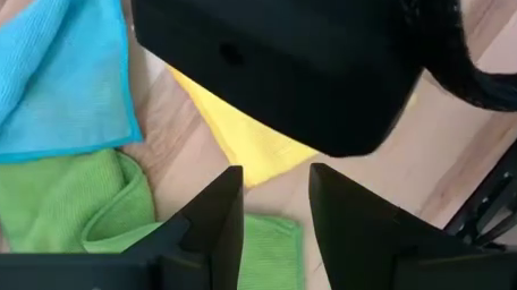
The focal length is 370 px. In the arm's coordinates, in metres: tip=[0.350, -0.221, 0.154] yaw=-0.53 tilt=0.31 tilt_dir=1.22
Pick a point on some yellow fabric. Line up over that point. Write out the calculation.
Yellow fabric: at (257, 148)
Where the gripper would land: (267, 134)
Error right in the picture ≈ -0.007 m
Error up in the picture ≈ -0.009 m
Picture right, in the arm's axes = (cos(yaw), sin(yaw)) = (cos(-0.53), sin(-0.53)) = (0.863, -0.506)
Picture up, in the arm's axes = (-sin(yaw), cos(yaw)) = (0.506, 0.863)
Move = error right * picture right + error up * picture up = -0.007 * (0.863, -0.506) + (-0.009) * (0.506, 0.863) = (-0.011, -0.004) m
Goal = tip + move = (0.350, -0.221) + (-0.011, -0.004) = (0.339, -0.225) m
Length of the move = sqrt((-0.011)^2 + (-0.004)^2) = 0.012 m
Already lined up (within 0.02 m)? 0.012 < 0.02, so yes
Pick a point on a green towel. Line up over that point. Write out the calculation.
Green towel: at (71, 202)
Where the gripper would land: (267, 134)
Error right in the picture ≈ -0.139 m
Error up in the picture ≈ -0.047 m
Picture right, in the arm's axes = (cos(yaw), sin(yaw)) = (cos(-0.53), sin(-0.53)) = (0.863, -0.506)
Picture up, in the arm's axes = (-sin(yaw), cos(yaw)) = (0.506, 0.863)
Move = error right * picture right + error up * picture up = -0.139 * (0.863, -0.506) + (-0.047) * (0.506, 0.863) = (-0.144, 0.030) m
Goal = tip + move = (0.350, -0.221) + (-0.144, 0.030) = (0.206, -0.191) m
Length of the move = sqrt((-0.144)^2 + 0.030^2) = 0.147 m
Already lined up (within 0.02 m)? 0.147 >= 0.02, so no
